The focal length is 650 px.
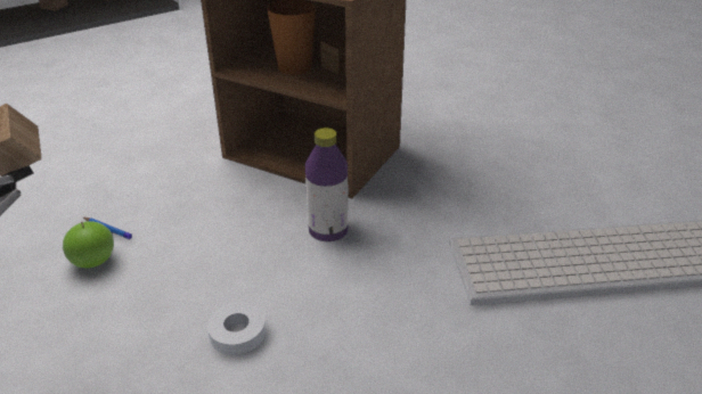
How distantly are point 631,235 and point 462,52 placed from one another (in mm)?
730

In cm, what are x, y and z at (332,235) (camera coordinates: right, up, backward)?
(-2.8, -5.7, -98.5)

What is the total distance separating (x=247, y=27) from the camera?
1.123m

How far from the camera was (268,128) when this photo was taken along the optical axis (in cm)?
125.1

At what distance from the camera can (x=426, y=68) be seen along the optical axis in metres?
1.488

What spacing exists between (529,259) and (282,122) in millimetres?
565

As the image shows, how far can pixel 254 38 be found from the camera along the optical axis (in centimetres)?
114.9

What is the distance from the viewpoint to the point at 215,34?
105.3 centimetres

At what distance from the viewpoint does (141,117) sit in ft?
4.279

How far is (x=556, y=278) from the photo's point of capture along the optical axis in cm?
89.7

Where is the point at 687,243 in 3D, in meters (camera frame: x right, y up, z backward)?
(0.503, -0.069, -0.958)

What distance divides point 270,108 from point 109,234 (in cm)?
43.0

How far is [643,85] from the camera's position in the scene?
1.416m

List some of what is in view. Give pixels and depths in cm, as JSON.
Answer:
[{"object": "bottle", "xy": [327, 189], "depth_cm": 93.4}, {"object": "cube", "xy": [3, 140], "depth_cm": 63.9}]

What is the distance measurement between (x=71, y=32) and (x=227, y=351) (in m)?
1.178
